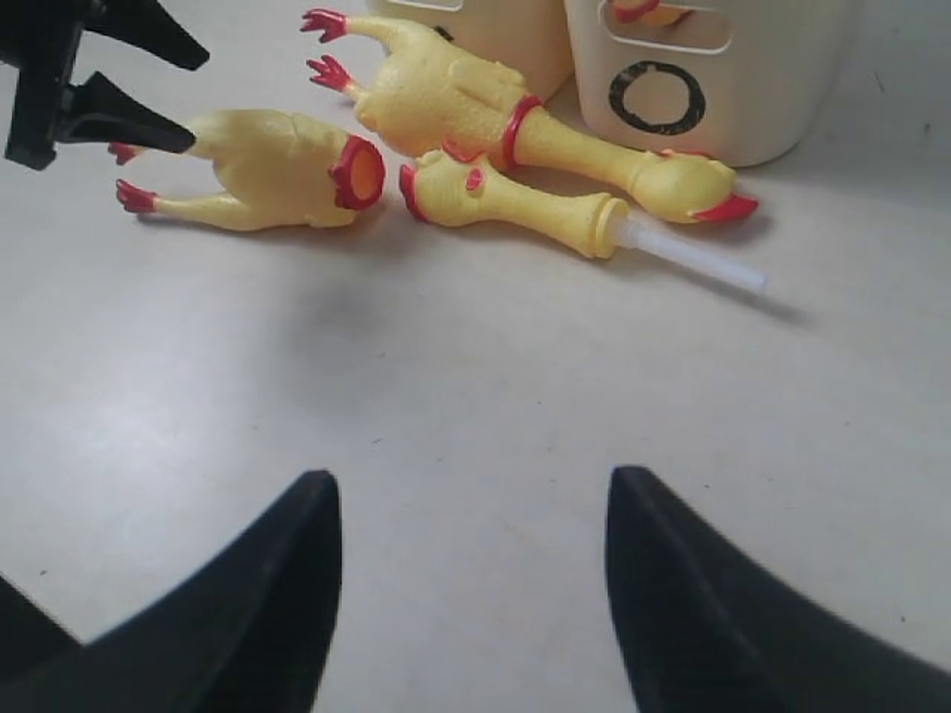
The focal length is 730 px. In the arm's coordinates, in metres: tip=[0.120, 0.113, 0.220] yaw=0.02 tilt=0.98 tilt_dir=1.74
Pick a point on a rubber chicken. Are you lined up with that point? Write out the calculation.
Rubber chicken: at (434, 95)
Spot straight below the gripper: below the picture
Offset right in the picture: about -0.064 m
Offset up in the picture: about 0.369 m
Picture right, in the arm's axes = (cos(yaw), sin(yaw)) = (cos(0.02), sin(0.02)) = (1.000, 0.020)
Picture up, in the arm's axes = (-sin(yaw), cos(yaw)) = (-0.020, 1.000)
Move = offset right * picture right + offset up * picture up = -0.064 * (1.000, 0.020) + 0.369 * (-0.020, 1.000) = (-0.071, 0.368) m
Target = tip + move = (0.120, 0.113) + (-0.071, 0.368) = (0.049, 0.481) m
Distance to move = sqrt((-0.071)^2 + 0.368^2) = 0.375 m
Lined up (within 0.02 m)? 0.375 >= 0.02, so no
